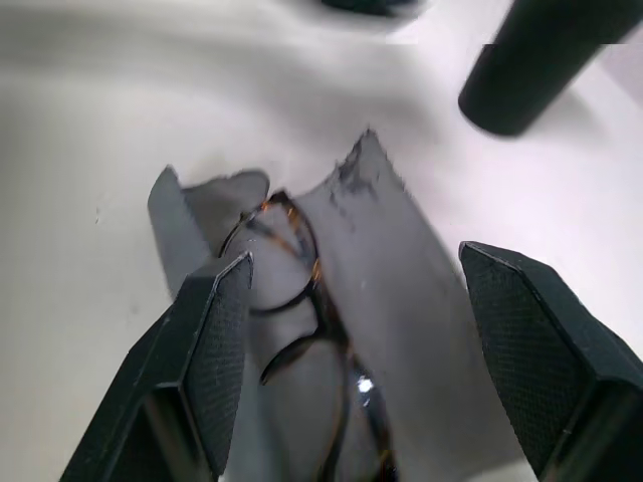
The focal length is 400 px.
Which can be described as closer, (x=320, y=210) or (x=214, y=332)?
(x=214, y=332)

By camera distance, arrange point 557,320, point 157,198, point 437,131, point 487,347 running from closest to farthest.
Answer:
point 557,320, point 487,347, point 157,198, point 437,131

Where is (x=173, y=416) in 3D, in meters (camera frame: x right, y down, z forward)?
(-0.022, 0.027, 0.060)

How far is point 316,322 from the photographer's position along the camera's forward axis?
0.179 m

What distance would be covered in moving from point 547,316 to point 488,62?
0.809ft

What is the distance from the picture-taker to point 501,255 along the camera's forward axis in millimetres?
87

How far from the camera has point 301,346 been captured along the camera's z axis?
17.0cm

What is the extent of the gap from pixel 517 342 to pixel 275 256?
5.21 inches

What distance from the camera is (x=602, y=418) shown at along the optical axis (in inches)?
2.26

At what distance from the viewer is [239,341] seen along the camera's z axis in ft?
0.282

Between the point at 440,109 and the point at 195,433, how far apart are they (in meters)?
0.306

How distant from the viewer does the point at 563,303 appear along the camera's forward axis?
6.8 centimetres

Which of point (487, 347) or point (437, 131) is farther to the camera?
point (437, 131)

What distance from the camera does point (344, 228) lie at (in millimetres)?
215

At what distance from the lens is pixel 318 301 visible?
7.30 inches

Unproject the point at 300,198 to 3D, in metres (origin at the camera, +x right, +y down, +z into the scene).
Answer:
(-0.008, -0.023, 0.220)

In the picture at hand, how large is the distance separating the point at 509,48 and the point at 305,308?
209 millimetres

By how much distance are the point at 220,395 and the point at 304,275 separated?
120 millimetres

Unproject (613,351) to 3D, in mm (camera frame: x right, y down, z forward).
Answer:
(45, 17, 60)

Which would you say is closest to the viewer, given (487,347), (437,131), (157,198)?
(487,347)

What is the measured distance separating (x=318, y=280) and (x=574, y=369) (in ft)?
0.452

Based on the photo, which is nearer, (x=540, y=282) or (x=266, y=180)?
(x=540, y=282)

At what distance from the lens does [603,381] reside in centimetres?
5.6
